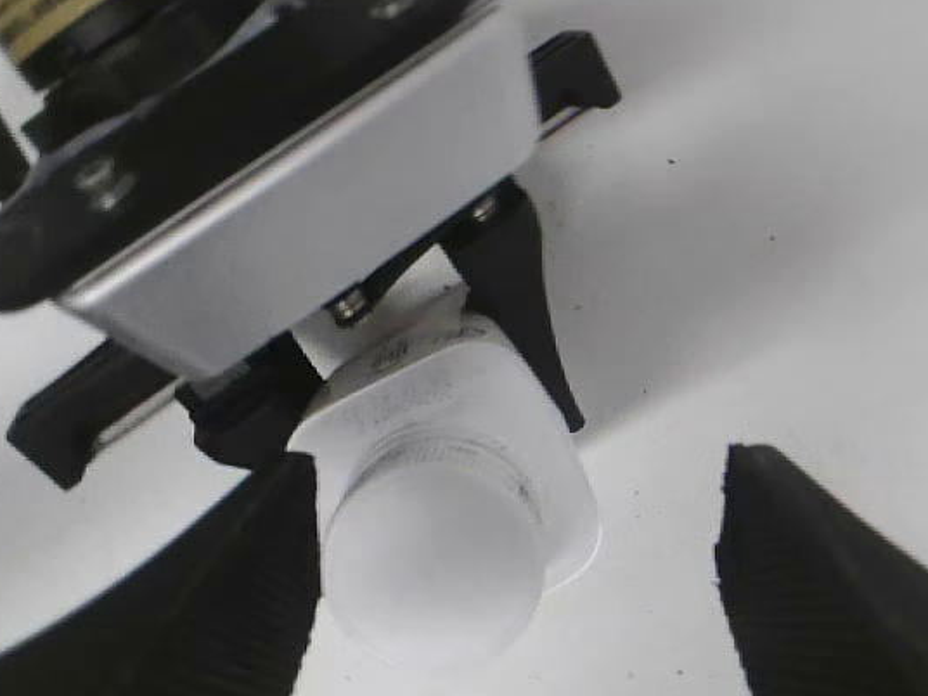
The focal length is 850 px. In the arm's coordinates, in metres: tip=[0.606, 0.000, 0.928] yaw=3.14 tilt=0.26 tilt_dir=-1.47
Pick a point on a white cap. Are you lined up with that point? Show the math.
White cap: pixel (433, 563)
Spot straight below the gripper: (526, 423)
Gap right in the picture ≈ -0.016 m
Gap up in the picture ≈ -0.018 m
Picture right, in the arm's axes = (cos(yaw), sin(yaw)) = (cos(3.14), sin(3.14)) = (-1.000, 0.002)
Picture up, in the arm's axes = (-sin(yaw), cos(yaw)) = (-0.002, -1.000)
Move = gap right × picture right + gap up × picture up = -0.016 × (-1.000, 0.002) + (-0.018) × (-0.002, -1.000) = (0.016, 0.018) m
New position = tip + move = (0.606, 0.000) + (0.016, 0.018) = (0.622, 0.018) m
Distance to move = √(0.016² + 0.018²) = 0.024 m
Lined up (within 0.02 m)? 0.024 ≥ 0.02, so no
